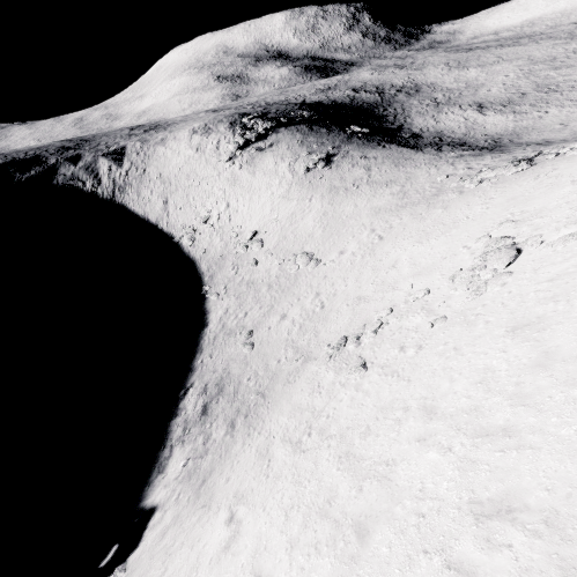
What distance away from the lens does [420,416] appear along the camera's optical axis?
10662 mm

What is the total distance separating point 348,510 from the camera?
9.22 metres

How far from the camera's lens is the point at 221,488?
15.0 m

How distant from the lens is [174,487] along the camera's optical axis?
1720 centimetres

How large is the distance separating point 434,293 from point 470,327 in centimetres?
561

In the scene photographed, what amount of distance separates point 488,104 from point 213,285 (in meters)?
52.7

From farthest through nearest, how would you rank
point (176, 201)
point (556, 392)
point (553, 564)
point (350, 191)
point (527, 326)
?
1. point (176, 201)
2. point (350, 191)
3. point (527, 326)
4. point (556, 392)
5. point (553, 564)

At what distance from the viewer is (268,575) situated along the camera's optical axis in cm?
907

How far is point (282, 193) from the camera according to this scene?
155 ft

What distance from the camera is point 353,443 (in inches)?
483

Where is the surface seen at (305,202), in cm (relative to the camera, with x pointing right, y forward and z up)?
(207, 4411, 1009)

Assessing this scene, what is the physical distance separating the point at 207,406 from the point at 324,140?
41.6 meters

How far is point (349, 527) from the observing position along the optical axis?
336 inches

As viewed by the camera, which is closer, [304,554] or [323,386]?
[304,554]

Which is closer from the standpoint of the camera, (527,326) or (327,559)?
(327,559)

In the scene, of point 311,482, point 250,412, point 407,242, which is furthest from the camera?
point 407,242

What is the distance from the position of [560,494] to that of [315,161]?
46986 millimetres

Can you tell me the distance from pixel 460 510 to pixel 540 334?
5.41 metres

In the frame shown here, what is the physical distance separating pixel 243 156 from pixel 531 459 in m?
52.9

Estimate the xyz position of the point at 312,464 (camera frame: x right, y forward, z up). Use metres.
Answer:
(0.86, 12.81, -6.19)

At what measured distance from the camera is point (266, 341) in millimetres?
27827

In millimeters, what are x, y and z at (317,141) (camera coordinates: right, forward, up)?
(4051, 52232, 20437)

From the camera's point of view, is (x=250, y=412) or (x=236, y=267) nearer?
(x=250, y=412)
